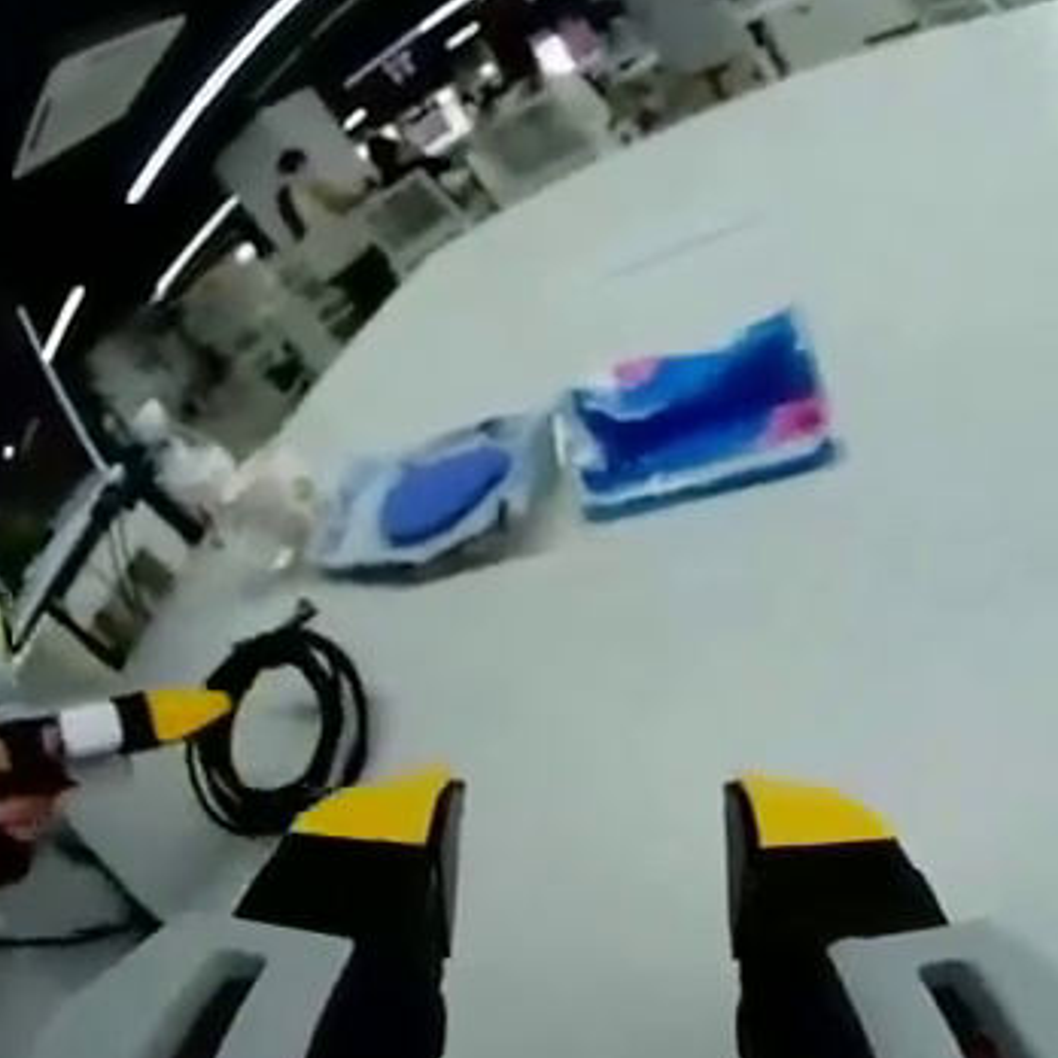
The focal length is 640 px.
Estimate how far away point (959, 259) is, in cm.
29.8
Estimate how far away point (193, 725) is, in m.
0.259
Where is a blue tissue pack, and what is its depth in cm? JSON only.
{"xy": [673, 430], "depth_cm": 31.1}
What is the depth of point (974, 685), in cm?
15.6
